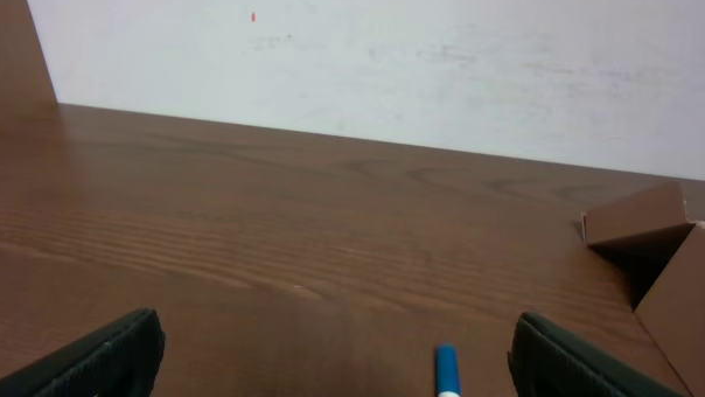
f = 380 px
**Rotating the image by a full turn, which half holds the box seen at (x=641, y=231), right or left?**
right

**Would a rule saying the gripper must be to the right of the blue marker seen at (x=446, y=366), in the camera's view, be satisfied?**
no

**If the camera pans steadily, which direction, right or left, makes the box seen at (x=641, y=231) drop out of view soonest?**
left

